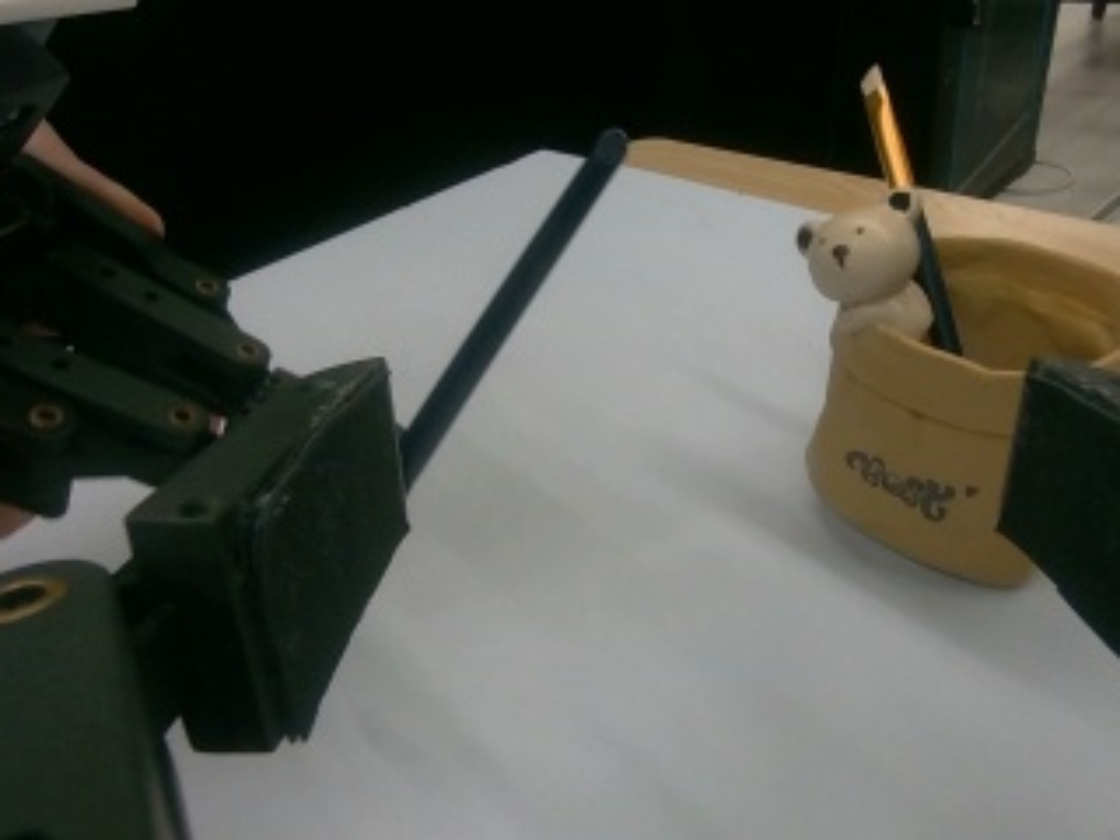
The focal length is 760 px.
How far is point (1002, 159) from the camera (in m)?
1.902
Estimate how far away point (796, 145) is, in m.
1.408
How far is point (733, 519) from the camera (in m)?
0.257
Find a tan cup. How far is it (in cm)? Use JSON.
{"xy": [911, 442], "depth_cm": 20.2}
